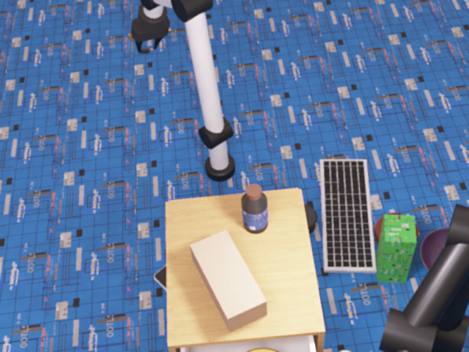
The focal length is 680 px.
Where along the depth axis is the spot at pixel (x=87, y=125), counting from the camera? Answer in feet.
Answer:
~6.8 ft
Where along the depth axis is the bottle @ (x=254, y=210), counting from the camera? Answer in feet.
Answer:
~4.3 ft
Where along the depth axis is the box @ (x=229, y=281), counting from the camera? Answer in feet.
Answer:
~4.1 ft
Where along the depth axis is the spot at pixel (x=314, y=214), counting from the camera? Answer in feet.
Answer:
~5.9 ft
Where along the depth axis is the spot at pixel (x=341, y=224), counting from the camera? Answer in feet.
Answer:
~5.9 ft
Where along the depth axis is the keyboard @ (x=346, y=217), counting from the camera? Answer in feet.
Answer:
~5.9 ft
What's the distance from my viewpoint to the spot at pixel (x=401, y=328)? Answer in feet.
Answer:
~4.2 ft
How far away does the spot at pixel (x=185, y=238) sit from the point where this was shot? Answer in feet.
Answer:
~4.5 ft
